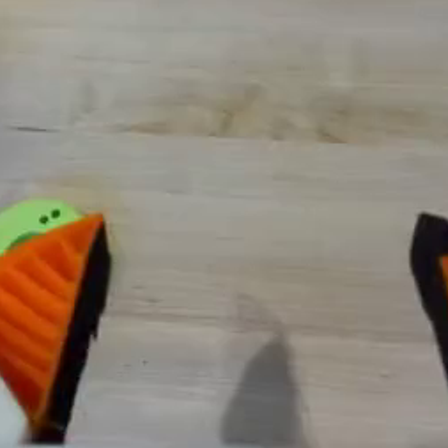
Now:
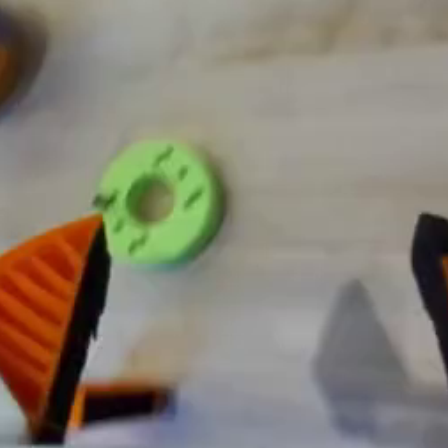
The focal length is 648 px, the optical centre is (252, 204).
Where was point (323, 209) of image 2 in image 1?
[206, 282]
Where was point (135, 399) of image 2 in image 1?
out of view
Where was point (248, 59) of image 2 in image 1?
[148, 131]
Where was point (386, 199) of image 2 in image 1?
[267, 278]
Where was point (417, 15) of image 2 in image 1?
[306, 114]
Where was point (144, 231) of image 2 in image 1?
hidden
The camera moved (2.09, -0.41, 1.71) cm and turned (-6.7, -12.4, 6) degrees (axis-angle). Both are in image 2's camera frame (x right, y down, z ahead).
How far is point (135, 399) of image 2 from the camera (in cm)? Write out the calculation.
In image 1: out of view, so can't triangulate
Estimated depth ≈ 39.7 cm
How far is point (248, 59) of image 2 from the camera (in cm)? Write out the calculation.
In image 1: (148, 131)
Lens distortion: small
Without the rotation = (148, 131) rotated by (6.7, 12.4, -6) degrees = (277, 58)
Disparity in x = 277 − 248 = 29 px
Pixels from centre = 277 − 252 = 25 px
Depth = (focal length × move right − pixels from centre × move ahead) / disparity = (648 × 2.09 − 25 × 1.71) / 29 = (1354.32 − 42.75) / 29 = 1311.57 / 29 = 45.2 cm
